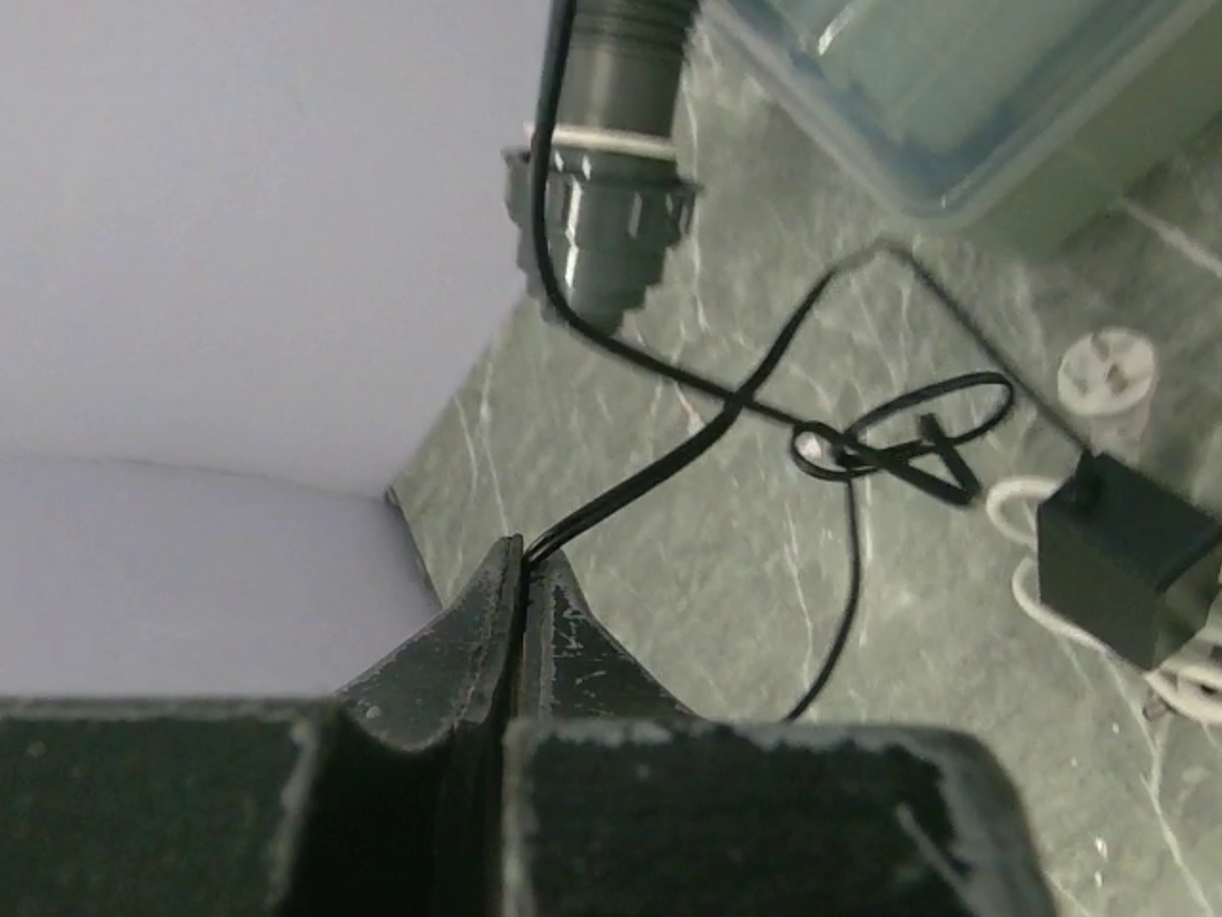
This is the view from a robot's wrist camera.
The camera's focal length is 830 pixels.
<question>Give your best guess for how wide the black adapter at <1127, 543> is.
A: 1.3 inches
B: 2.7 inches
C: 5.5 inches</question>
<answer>B</answer>
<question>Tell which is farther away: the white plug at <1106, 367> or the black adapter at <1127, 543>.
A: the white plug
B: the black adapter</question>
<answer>A</answer>
